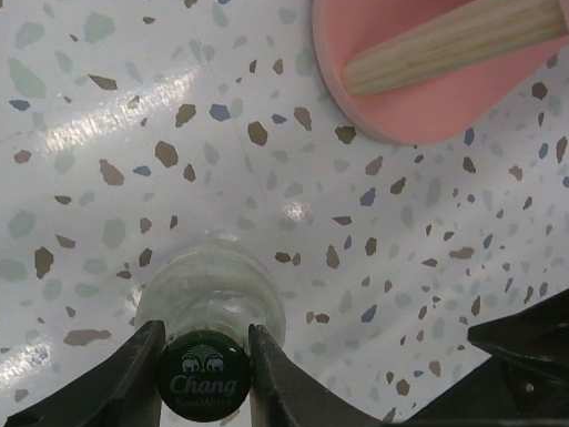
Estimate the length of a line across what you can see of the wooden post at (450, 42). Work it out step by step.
Real span ≈ 2.9 cm
Edges: (442, 15), (459, 69)
Apparent span = √((459 − 442)² + (69 − 15)²) = 57 px
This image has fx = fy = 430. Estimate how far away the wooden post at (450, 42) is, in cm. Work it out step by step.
Distance = focal length × real span / apparent span = 430 × 2.9 / 57 = 21.9 cm
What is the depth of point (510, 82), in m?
0.36
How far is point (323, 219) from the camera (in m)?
0.35
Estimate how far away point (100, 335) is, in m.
0.31
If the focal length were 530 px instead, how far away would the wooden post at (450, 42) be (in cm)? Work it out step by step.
Distance = focal length × real span / apparent span = 530 × 2.9 / 57 = 27.0 cm
